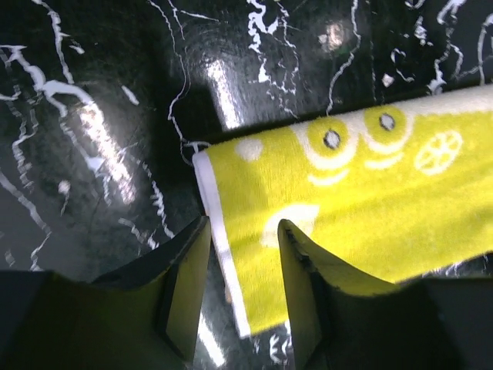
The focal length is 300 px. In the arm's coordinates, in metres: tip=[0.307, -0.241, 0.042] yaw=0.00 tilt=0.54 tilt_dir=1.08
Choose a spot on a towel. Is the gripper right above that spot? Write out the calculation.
Towel: at (387, 184)
Where the gripper would land: (237, 215)
Error right in the picture ≈ 0.096 m
Error up in the picture ≈ 0.008 m
Picture right, in the arm's axes = (cos(yaw), sin(yaw)) = (cos(0.00), sin(0.00)) = (1.000, 0.000)
Picture up, in the arm's axes = (-sin(yaw), cos(yaw)) = (0.000, 1.000)
Move = error right × picture right + error up × picture up = 0.096 × (1.000, 0.000) + 0.008 × (0.000, 1.000) = (0.096, 0.008) m
Target = tip + move = (0.307, -0.241) + (0.096, 0.008) = (0.403, -0.233) m
Distance to move = √(0.096² + 0.008²) = 0.096 m
Lined up (within 0.02 m)? 0.096 ≥ 0.02, so no
